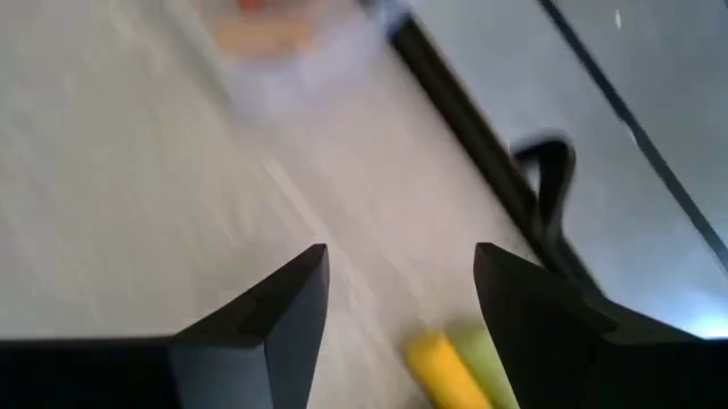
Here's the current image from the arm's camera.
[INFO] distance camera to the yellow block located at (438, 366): 9.1 inches
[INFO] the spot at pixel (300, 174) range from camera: 10.0 inches
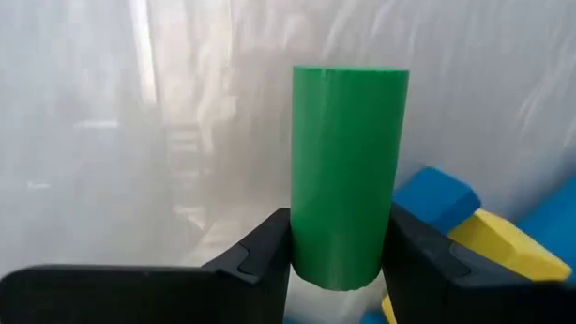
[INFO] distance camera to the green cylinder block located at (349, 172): 2.8 inches
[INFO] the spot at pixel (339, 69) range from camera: 2.6 inches
